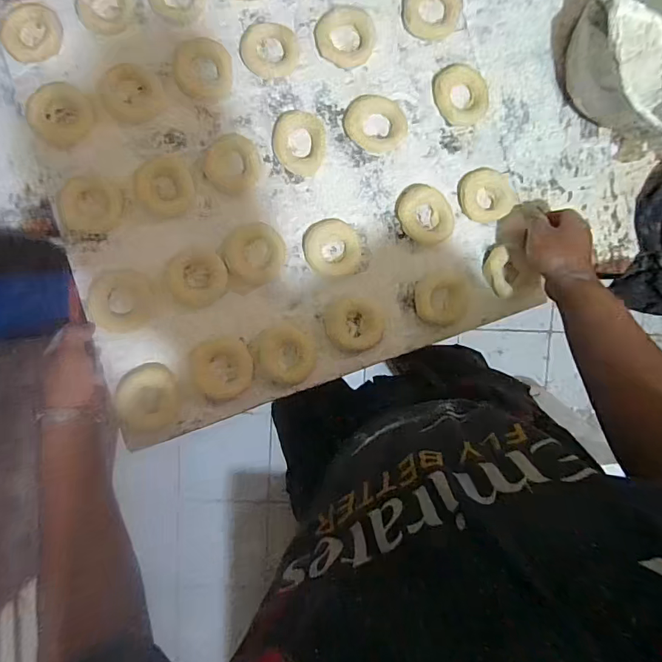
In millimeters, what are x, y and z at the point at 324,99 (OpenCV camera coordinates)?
(-11, -303, 559)

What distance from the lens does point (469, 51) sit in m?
0.596

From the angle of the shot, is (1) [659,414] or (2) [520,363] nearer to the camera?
(1) [659,414]

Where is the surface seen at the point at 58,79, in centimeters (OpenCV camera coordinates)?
(-33.9, -31.3, 50.3)

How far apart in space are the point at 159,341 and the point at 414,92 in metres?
0.463

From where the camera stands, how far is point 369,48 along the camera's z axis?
1.852ft

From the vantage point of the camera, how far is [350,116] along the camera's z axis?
0.562 metres

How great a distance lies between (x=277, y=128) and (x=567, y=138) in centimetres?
40.7

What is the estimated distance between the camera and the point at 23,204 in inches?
22.50

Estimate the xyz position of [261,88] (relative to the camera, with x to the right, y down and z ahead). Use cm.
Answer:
(-9.1, -31.3, 54.4)

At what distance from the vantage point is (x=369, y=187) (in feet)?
1.869

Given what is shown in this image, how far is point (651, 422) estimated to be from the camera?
1.381ft

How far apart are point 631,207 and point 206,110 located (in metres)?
0.599

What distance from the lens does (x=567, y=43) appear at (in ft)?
1.979

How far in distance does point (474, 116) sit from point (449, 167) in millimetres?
75

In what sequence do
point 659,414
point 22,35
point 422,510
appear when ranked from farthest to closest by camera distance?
point 22,35, point 659,414, point 422,510

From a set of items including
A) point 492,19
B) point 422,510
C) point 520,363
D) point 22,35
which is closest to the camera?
point 422,510

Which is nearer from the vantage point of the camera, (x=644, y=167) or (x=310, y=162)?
(x=310, y=162)

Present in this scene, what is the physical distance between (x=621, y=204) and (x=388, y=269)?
356 mm

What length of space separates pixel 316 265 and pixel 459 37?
37.1 cm

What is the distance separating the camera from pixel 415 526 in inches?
11.41

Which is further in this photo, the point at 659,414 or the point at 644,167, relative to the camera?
the point at 644,167

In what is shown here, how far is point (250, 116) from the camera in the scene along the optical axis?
54.1 centimetres
